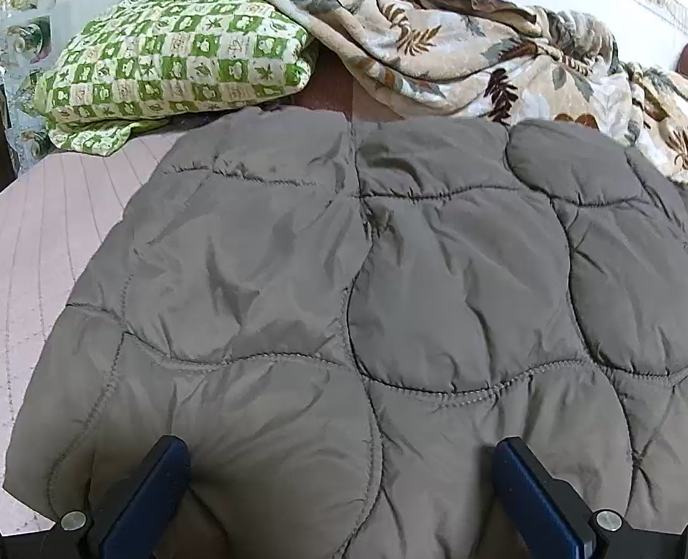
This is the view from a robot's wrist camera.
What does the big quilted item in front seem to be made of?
It seems to be made of padded, smooth synthetic fabric.
is the leaf-print blanket at 467,50 further away than 890 millimeters from cam
Write 1 for yes and 0 for no.
0
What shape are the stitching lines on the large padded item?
The stitching lines are wavy and curved.
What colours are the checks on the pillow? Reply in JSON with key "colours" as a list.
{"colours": ["green", "white"]}
Who is nearer to the camera, the grey quilted jacket at 406,340 or the green pillow at 173,64?
grey quilted jacket
